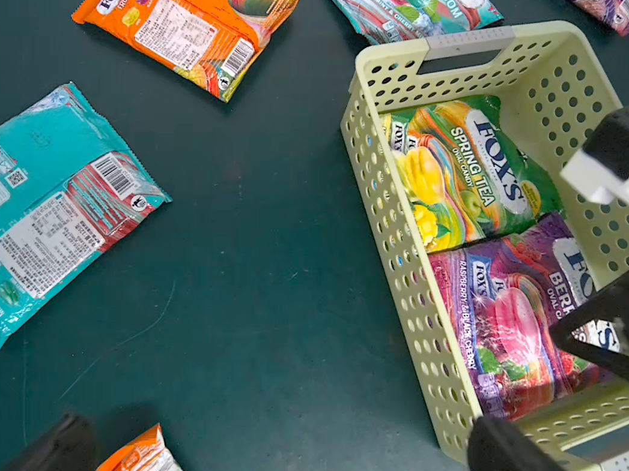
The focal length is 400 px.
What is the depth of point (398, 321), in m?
0.322
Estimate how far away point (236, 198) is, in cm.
33.5
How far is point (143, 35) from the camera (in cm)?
35.7
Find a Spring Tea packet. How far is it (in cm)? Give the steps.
Pixel: (468, 170)
Edges: (449, 101), (496, 237)
Size in pixels = √((496 − 449)² + (237 − 101)²) = 144 px
Actual size ≈ 12.3 cm
Depth = focal length × actual size / size in pixels = 400 × 12.3 / 144 = 34.2 cm
